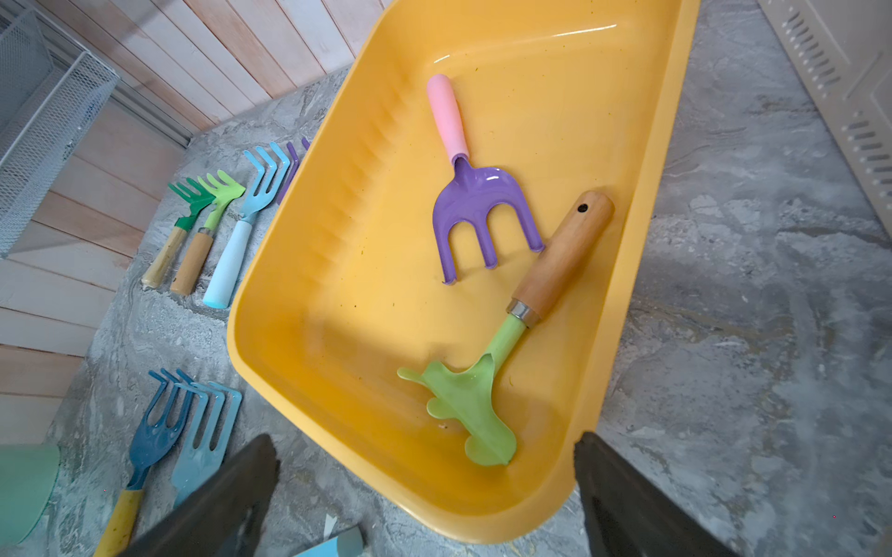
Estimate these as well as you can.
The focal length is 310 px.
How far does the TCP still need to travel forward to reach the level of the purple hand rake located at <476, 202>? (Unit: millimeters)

177mm

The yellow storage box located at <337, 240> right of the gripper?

Nope

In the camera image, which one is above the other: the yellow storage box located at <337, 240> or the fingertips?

The yellow storage box located at <337, 240>

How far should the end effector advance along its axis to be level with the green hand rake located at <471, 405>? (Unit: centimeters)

7.2cm

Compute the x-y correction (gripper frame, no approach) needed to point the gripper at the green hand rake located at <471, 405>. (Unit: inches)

Right: 1.0in, down: 2.4in

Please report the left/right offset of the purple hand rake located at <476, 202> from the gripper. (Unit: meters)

Right: 0.035m

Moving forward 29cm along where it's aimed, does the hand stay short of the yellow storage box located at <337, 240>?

Nope

